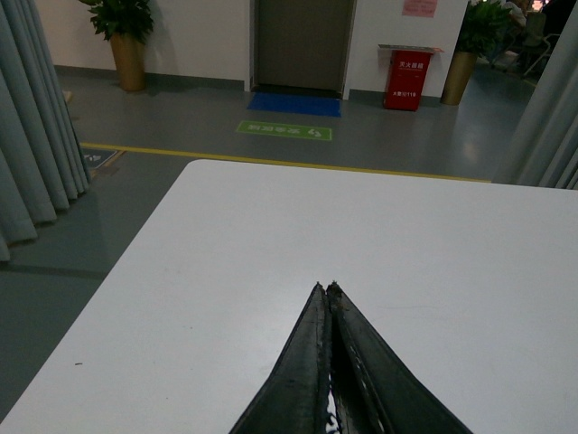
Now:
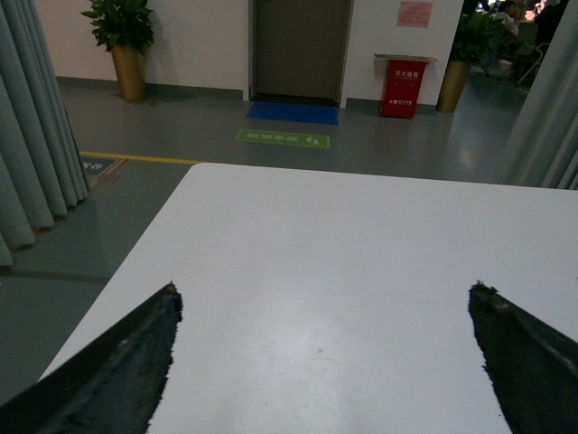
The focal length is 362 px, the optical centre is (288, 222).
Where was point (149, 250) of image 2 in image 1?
[141, 256]
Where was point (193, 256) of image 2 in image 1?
[188, 263]
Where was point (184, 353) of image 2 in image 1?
[174, 378]
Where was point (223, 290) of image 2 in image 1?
[219, 303]
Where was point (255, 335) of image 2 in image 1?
[252, 355]
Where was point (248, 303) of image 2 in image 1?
[246, 317]
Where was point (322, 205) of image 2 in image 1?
[326, 207]
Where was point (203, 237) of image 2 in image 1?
[199, 242]
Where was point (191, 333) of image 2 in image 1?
[183, 353]
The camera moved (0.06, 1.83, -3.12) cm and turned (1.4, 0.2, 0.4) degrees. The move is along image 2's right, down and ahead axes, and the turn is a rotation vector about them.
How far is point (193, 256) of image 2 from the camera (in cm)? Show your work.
Match in image 1: (188, 263)
Lens distortion: small
With the camera's turn undone = (188, 263) rotated by (-1.4, -0.2, -0.4) degrees = (187, 273)
Parallax in y = 273 - 256 = 17 px
Pixels from centre = 273 - 222 = 51 px
Depth = (focal length * move down - pixels from centre * move ahead) / parallax = (362 * 1.83 - 51 * (-3.12)) / 17 = (662.46 - (-159.12)) / 17 = 821.58 / 17 = 48.3 cm
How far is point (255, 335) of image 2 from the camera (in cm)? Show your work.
Match in image 1: (252, 355)
Lens distortion: small
With the camera's turn undone = (252, 355) rotated by (-1.4, -0.2, -0.4) degrees = (251, 365)
Parallax in y = 365 - 335 = 30 px
Pixels from centre = 365 - 222 = 143 px
Depth = (focal length * move down - pixels from centre * move ahead) / parallax = (362 * 1.83 - 143 * (-3.12)) / 30 = (662.46 - (-446.16)) / 30 = 1108.62 / 30 = 37.0 cm
